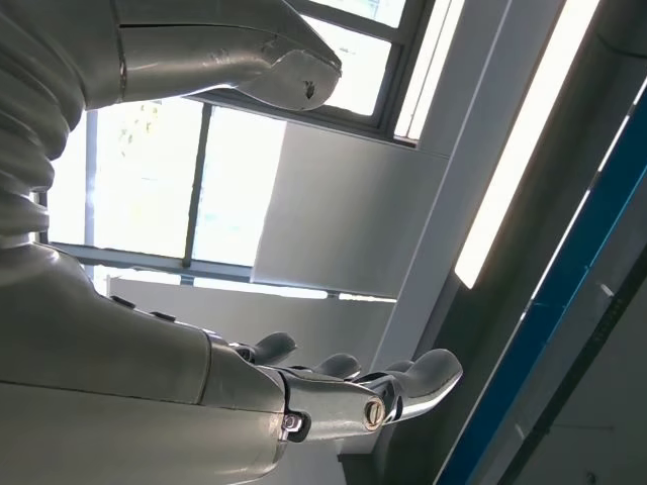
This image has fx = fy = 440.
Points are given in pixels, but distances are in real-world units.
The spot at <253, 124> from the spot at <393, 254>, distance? About 0.94 m.
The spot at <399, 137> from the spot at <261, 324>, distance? About 1.29 m.
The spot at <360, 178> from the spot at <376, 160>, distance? About 0.11 m.
